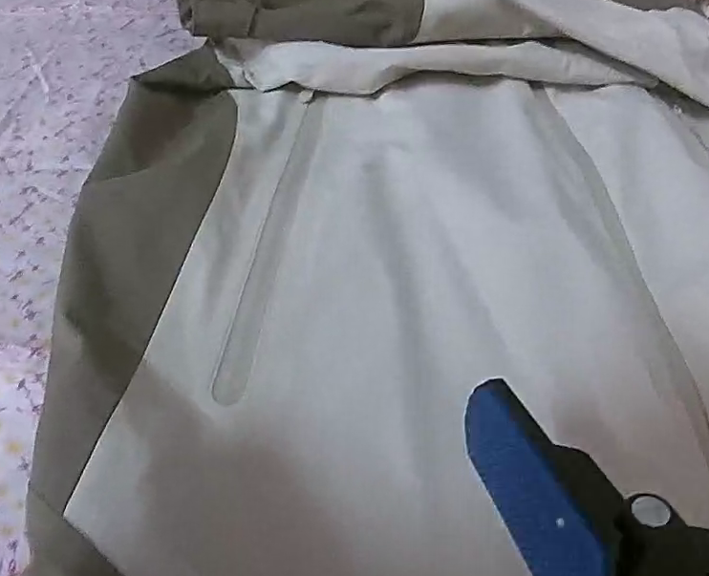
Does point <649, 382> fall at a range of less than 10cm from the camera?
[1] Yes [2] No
2

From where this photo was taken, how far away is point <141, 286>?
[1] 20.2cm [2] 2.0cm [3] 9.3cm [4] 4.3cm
1

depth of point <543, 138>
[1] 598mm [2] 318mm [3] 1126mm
2

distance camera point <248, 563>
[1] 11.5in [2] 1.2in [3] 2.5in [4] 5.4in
4

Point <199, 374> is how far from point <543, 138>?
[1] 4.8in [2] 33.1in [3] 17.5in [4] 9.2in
4

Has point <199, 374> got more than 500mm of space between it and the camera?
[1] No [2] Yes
1

